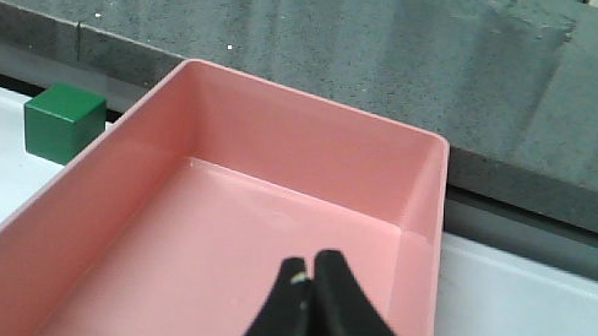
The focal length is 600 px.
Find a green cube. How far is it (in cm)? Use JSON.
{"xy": [64, 118], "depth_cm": 50.0}
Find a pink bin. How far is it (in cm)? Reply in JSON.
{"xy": [97, 308], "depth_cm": 40.3}
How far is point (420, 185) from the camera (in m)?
0.52
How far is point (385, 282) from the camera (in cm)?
48.4
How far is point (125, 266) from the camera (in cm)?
43.9
